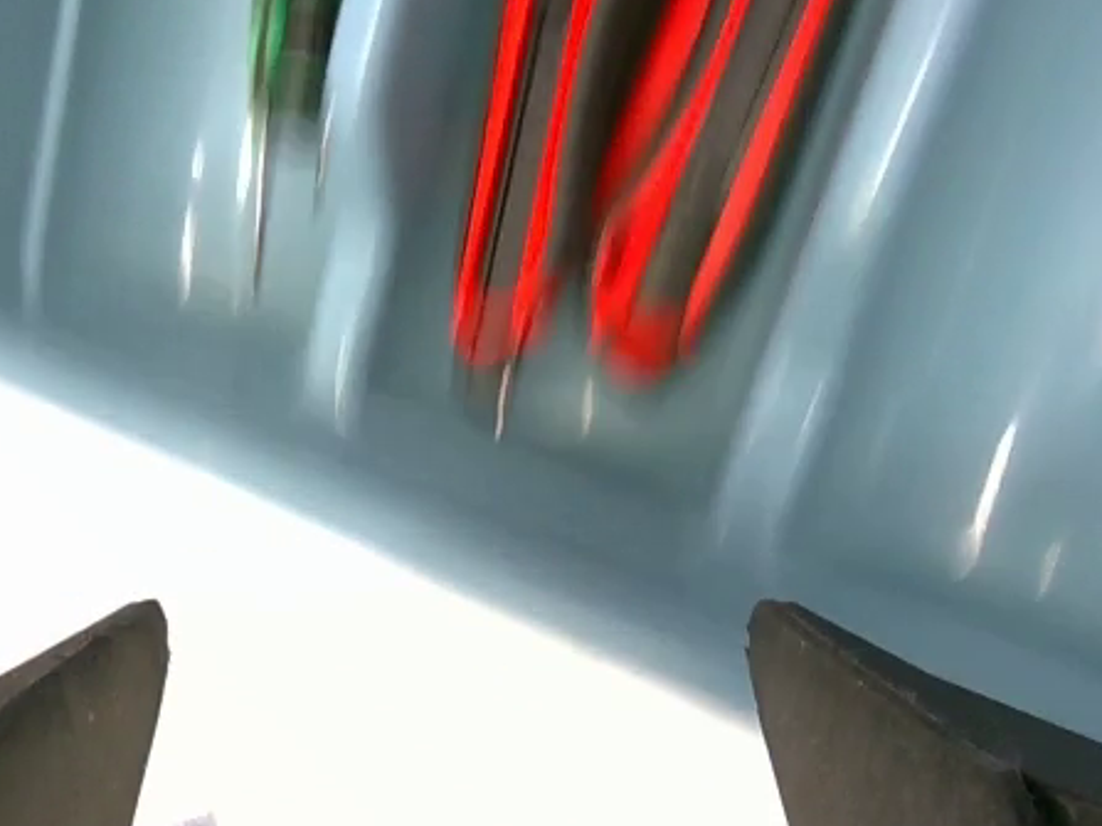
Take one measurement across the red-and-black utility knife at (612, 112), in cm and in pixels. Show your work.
Real size ≈ 7.3 cm
Opposite edges: (495, 92), (782, 142)
Size in the image = √((782 - 495)² + (142 - 92)²) = 291 px
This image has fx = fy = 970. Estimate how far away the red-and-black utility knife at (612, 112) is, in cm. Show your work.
Depth = focal length · real size / size in the image = 970 · 7.3 / 291 = 24.3 cm
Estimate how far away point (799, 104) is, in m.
0.240
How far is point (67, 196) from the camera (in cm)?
31.0
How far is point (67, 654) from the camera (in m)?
0.122
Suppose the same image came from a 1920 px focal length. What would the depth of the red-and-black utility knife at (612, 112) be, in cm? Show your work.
Depth = focal length · real size / size in the image = 1920 · 7.3 / 291 = 48.2 cm
